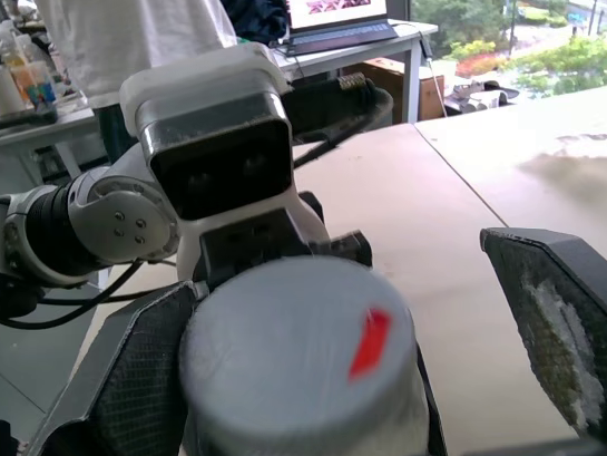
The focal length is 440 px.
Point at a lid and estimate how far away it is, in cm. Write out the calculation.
Position in the image: (300, 361)
Opposite edges: (180, 353), (414, 353)
Apparent size = 414 - 180 = 234 px
Physical size: about 4.7 cm
Depth = focal length * physical size / apparent size = 440 * 4.7 / 234 = 8.8 cm
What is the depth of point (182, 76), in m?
0.125
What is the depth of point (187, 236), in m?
0.158
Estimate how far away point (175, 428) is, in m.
0.078
